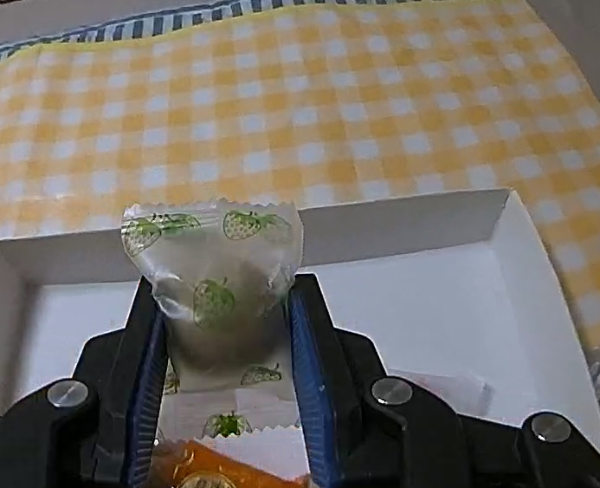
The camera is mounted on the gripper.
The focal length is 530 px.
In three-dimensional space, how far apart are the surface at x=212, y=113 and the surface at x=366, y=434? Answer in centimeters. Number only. 35.6
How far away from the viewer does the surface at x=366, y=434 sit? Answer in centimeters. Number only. 8.2
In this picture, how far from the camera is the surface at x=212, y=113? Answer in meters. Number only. 0.403
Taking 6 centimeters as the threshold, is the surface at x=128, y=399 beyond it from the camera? yes
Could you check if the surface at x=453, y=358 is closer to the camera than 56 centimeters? yes
